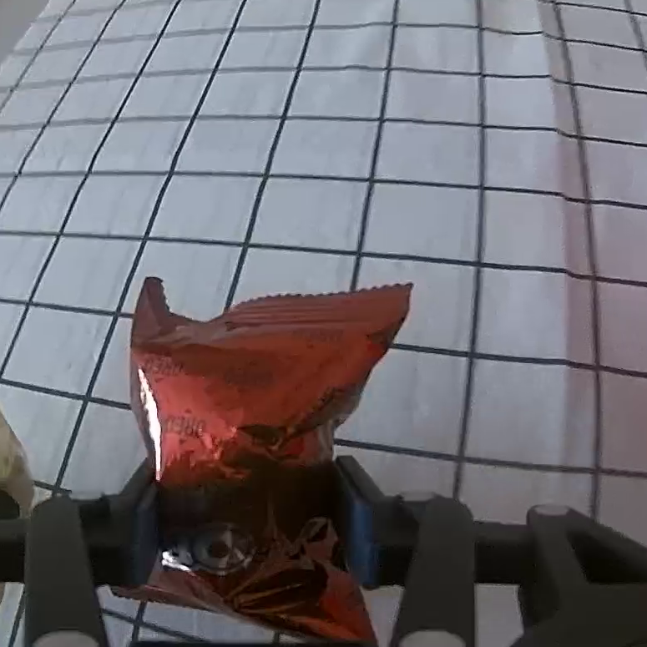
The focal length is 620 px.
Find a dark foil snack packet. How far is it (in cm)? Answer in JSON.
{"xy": [240, 398], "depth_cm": 12.2}
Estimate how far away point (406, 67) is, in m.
0.289
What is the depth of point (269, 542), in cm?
12.1
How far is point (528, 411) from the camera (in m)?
0.197
